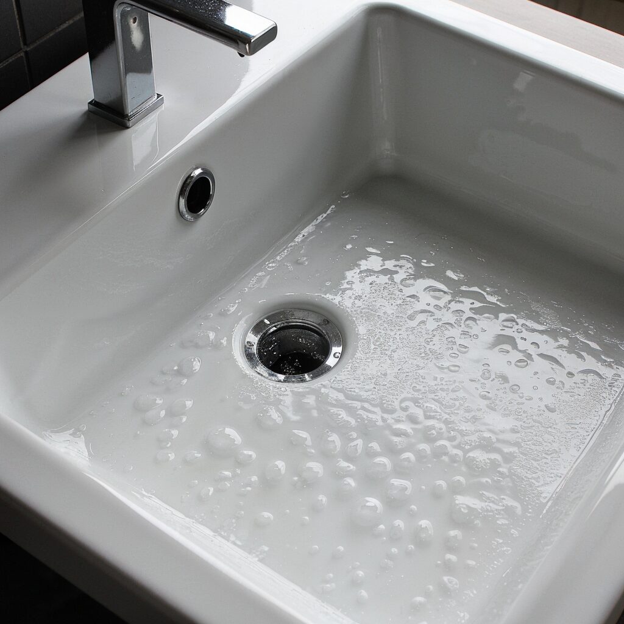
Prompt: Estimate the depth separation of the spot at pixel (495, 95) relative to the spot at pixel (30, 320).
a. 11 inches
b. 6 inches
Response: b. 6 inches

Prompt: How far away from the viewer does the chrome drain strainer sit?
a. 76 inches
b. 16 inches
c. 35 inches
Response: c. 35 inches

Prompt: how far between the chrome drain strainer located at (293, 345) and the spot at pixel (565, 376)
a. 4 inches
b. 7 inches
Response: b. 7 inches

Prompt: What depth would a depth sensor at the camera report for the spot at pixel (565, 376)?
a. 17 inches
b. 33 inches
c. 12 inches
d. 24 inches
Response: b. 33 inches

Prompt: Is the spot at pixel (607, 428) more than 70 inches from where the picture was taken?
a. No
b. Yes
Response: a. No

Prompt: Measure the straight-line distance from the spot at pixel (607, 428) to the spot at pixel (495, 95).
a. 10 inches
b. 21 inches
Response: a. 10 inches

